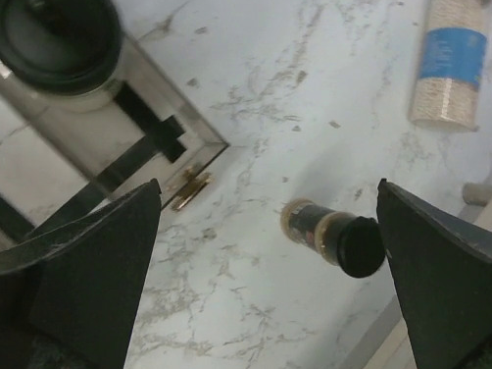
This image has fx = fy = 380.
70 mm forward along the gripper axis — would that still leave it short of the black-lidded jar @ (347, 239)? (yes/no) No.
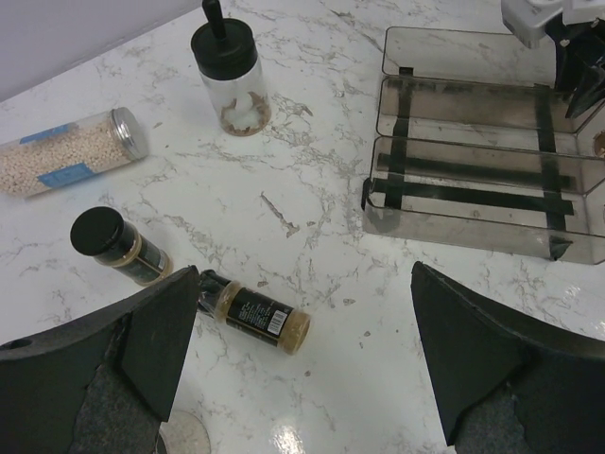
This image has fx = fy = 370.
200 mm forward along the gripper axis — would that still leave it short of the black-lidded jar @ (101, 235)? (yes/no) No.
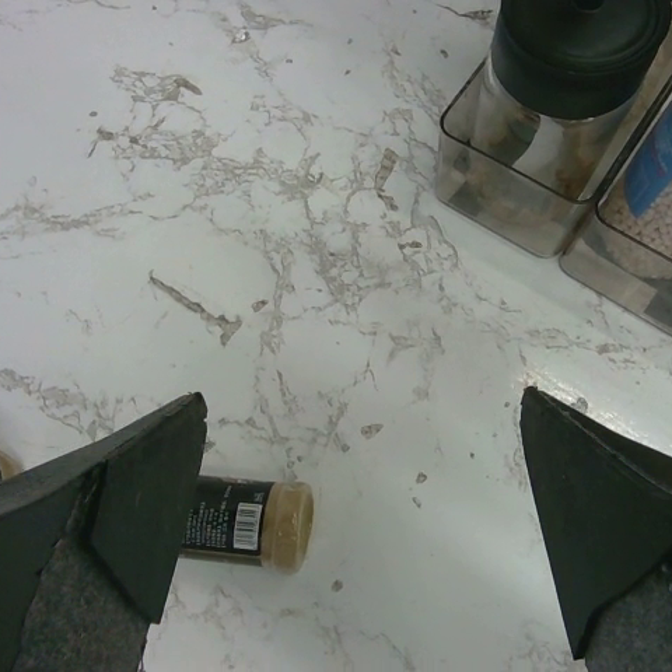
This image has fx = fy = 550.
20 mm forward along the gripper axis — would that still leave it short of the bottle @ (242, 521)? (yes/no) No.
